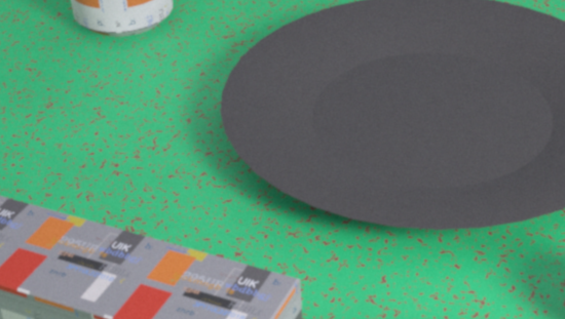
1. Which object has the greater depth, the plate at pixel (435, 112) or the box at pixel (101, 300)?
plate
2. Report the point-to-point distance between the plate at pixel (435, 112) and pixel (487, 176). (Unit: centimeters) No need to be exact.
6
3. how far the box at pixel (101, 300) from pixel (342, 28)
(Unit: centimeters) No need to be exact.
27
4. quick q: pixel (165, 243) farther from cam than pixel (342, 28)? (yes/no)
No.
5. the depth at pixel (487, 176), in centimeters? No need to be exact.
54
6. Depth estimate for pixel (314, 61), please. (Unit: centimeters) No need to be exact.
63
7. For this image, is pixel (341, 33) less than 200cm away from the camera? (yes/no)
Yes.
